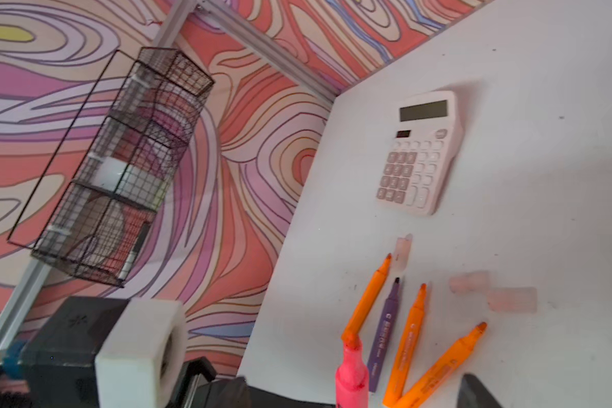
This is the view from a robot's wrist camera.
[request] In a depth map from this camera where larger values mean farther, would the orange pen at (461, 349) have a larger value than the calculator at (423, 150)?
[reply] no
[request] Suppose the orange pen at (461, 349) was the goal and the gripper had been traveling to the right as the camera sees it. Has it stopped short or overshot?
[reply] stopped short
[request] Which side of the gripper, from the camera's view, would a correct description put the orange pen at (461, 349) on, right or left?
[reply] right
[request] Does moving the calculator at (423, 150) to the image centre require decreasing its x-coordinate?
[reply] yes
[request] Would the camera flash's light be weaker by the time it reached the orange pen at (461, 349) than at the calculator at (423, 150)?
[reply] no
